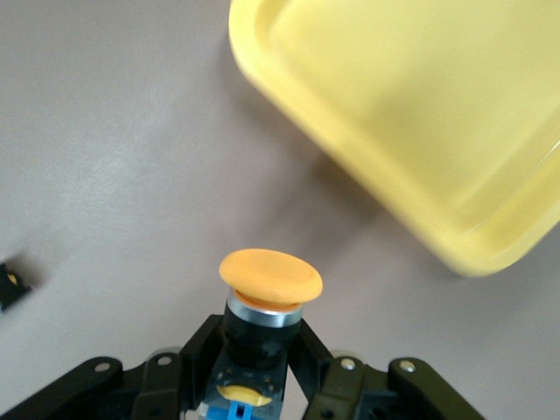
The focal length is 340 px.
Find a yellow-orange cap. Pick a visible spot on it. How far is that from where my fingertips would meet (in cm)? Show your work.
Where the fingertips would meet: pixel (259, 334), depth ≈ 16.4 cm
Yellow-orange cap: pixel (269, 278), depth ≈ 12.1 cm
Ahead = object depth - fingertip depth = 12.1 - 16.4 = -4.3 cm
Right of the fingertips ≈ 0.6 cm
Down from the fingertips ≈ -3.6 cm
Total distance = sqrt(ahead^2 + right^2 + down^2) = sqrt((-4.3)^2 + 0.6^2 + (-3.6)^2) = 5.6 cm
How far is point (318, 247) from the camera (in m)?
0.263
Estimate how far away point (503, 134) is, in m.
0.252
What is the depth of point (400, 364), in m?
0.106
